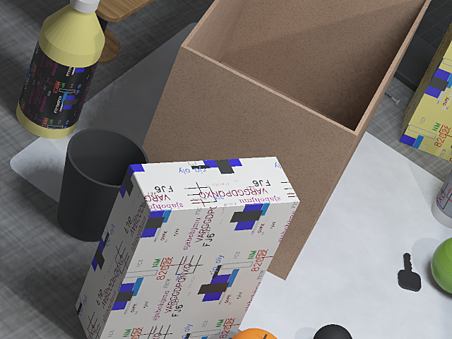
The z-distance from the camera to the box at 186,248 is 1.60 metres.
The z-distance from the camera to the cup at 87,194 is 1.73 metres.
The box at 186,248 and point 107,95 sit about 0.41 metres from each other.
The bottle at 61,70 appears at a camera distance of 1.81 metres.
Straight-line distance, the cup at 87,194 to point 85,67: 0.16 metres.
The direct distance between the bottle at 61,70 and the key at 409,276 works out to 0.45 metres.
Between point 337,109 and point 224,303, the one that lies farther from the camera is point 337,109.
